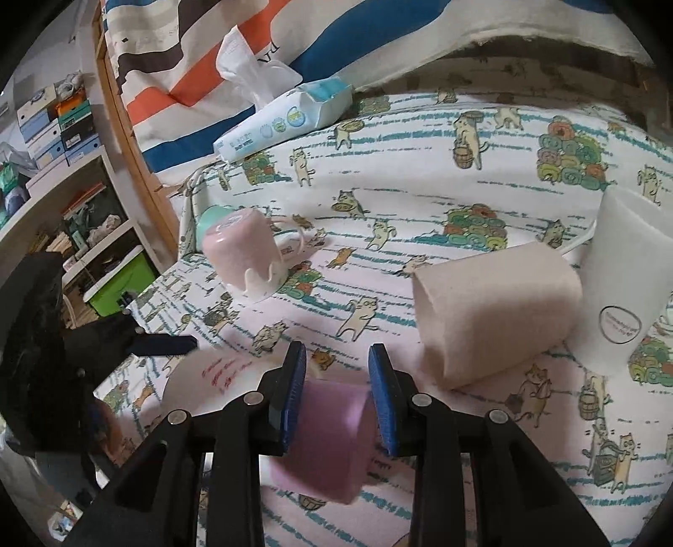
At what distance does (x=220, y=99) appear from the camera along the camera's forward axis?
0.347 meters

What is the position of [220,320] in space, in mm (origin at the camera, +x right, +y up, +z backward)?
(-138, -43, -284)

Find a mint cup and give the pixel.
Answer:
(210, 219)

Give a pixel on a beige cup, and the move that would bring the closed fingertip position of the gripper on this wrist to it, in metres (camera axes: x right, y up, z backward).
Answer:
(496, 311), offset (0.080, 0.023, 0.017)

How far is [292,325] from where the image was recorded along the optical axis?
0.808 feet

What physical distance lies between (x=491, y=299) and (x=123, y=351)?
0.239 metres

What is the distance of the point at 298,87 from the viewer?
0.248 metres

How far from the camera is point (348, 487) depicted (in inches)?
3.09

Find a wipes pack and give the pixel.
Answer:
[282,122]

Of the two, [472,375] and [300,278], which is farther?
[300,278]

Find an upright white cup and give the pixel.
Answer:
(626,286)

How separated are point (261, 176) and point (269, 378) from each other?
1.125 ft

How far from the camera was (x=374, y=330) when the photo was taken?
0.212 m

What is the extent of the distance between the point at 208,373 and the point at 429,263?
22.6 centimetres

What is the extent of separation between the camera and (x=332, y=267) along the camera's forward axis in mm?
305

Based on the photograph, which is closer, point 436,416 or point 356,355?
point 436,416

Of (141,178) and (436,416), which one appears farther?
(141,178)

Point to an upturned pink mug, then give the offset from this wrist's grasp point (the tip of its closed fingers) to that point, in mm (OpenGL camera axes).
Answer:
(244, 256), offset (-99, 65, -132)

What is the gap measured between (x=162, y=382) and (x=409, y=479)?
0.261 m

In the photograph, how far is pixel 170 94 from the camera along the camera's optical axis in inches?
12.47

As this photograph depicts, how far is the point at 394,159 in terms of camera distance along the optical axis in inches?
9.08

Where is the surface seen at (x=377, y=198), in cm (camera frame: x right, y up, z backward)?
(4.6, 9.7, -27.9)
